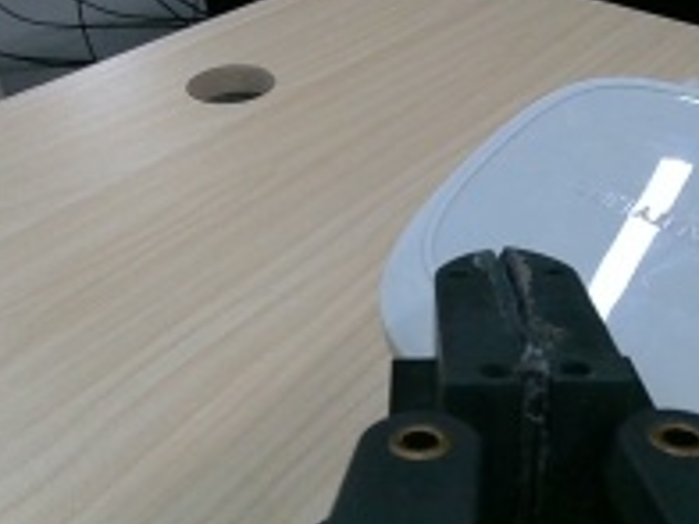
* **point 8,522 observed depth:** 9.1 inches.
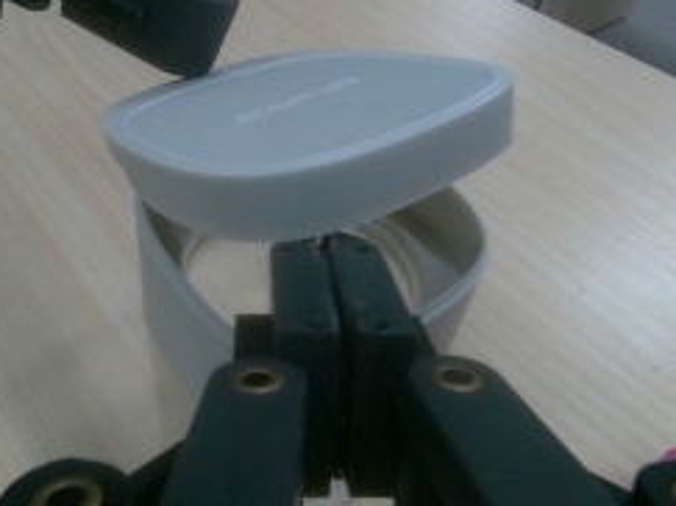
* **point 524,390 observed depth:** 9.6 inches.
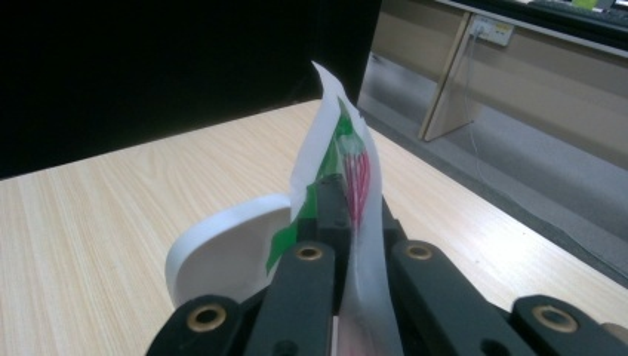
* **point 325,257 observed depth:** 2.8 inches.
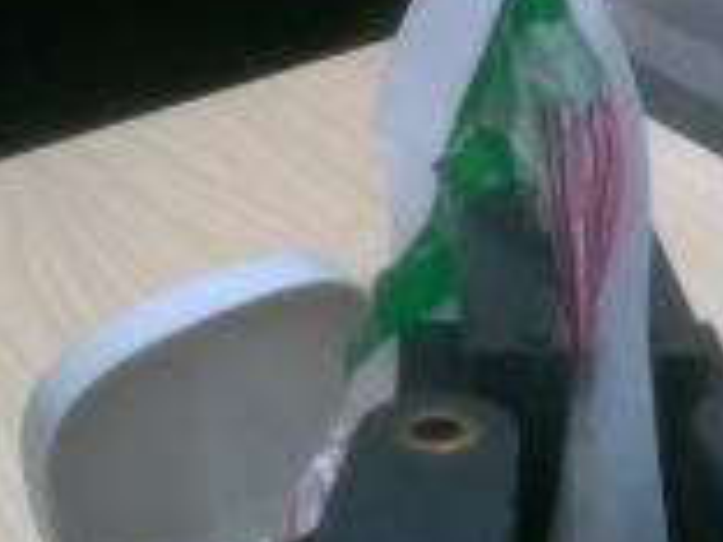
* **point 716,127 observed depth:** 74.4 inches.
